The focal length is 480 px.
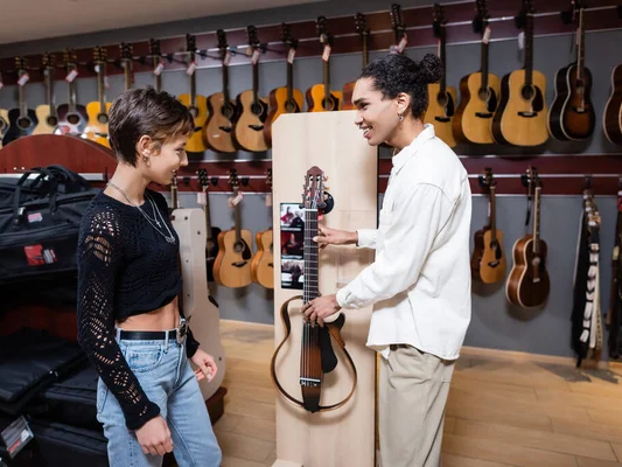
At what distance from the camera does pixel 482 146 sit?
3.37 metres

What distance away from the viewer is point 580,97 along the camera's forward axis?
2985mm

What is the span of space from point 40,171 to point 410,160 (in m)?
1.57

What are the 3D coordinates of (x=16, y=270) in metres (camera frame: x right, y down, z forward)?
(-1.18, 0.15, 1.91)

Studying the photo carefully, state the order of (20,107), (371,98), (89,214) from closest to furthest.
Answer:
1. (89,214)
2. (371,98)
3. (20,107)

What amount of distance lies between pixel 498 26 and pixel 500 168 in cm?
94

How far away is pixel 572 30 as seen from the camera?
10.2 ft

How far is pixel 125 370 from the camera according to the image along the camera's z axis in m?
1.14

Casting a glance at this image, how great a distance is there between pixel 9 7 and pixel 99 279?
3.62m

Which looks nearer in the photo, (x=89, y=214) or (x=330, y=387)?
(x=89, y=214)

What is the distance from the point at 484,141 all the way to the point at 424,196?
2105 mm

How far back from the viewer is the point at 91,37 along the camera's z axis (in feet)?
14.4

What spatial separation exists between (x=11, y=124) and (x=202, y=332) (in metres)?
3.55

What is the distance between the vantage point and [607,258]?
3.22 metres

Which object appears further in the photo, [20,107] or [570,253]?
[20,107]

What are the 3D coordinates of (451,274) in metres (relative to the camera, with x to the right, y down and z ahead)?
(0.41, 0.12, 1.43)

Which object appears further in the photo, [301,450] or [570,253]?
[570,253]

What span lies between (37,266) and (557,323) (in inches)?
125

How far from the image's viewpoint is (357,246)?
1.81 m

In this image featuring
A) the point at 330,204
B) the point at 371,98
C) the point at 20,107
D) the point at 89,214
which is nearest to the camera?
the point at 89,214

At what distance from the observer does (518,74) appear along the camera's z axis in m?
3.10

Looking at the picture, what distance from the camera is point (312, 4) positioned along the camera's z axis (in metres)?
3.66

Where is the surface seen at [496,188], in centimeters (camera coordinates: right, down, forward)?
(129, -31, 336)
